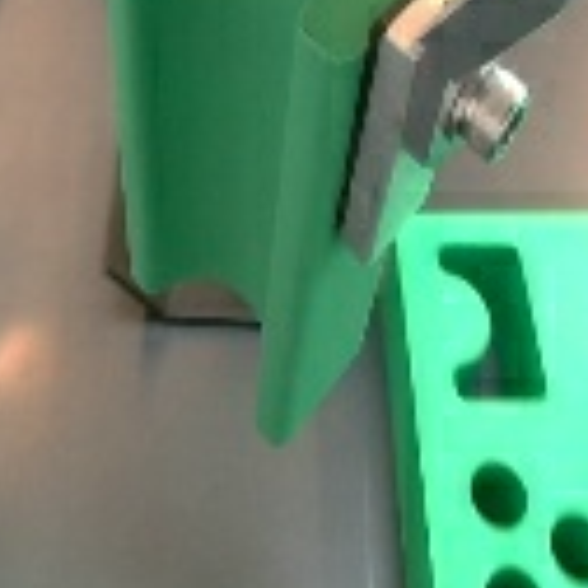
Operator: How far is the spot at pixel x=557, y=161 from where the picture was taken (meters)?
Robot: 0.444 meters
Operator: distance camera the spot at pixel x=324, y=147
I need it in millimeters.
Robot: 126 millimeters
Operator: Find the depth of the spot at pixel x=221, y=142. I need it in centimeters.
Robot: 17.8 centimeters
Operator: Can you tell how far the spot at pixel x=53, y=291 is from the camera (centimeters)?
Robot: 38.6 centimeters
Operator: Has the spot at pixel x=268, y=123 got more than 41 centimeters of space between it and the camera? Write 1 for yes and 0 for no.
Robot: 0
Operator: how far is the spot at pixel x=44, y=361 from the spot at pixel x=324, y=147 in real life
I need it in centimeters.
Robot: 28.0 centimeters
